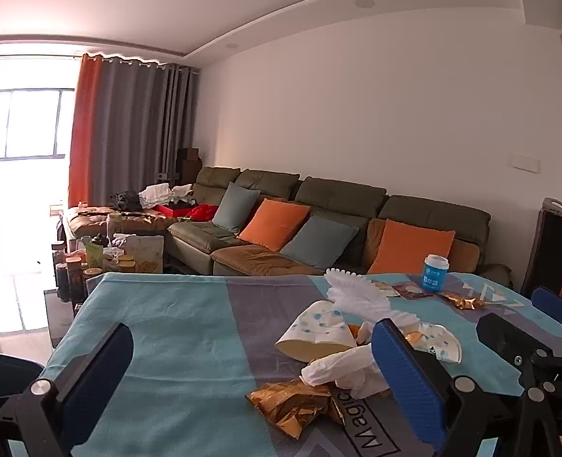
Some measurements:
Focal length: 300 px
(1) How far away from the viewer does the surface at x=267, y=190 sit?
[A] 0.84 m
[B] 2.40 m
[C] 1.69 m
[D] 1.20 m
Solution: [B] 2.40 m
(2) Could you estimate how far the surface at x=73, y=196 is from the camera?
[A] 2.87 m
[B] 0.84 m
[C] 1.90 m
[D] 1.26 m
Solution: [A] 2.87 m
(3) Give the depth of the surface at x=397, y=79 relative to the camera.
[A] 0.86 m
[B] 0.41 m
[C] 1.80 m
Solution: [C] 1.80 m
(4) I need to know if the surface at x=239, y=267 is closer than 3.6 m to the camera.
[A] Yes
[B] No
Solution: [A] Yes
